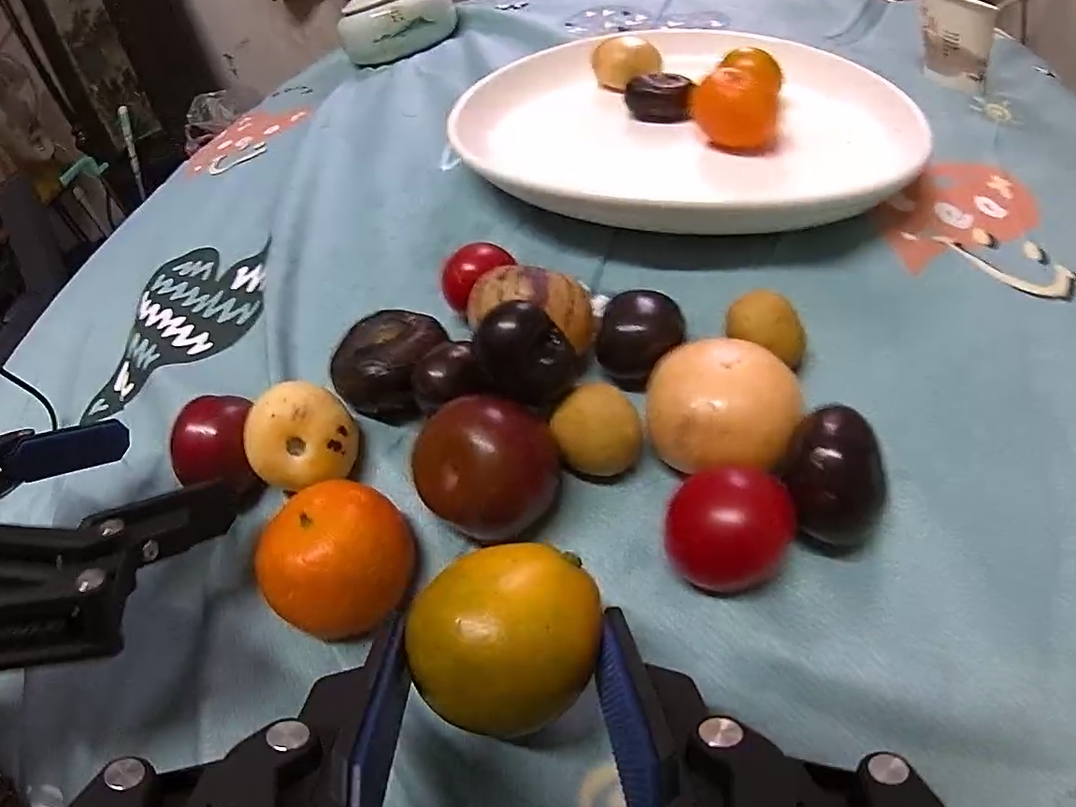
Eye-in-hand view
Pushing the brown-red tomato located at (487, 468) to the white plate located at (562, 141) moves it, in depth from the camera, farther
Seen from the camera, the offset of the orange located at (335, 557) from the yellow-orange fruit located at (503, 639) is 1.7 in left, 0.4 in up and 1.5 in forward.
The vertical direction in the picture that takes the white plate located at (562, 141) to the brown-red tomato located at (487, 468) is down.
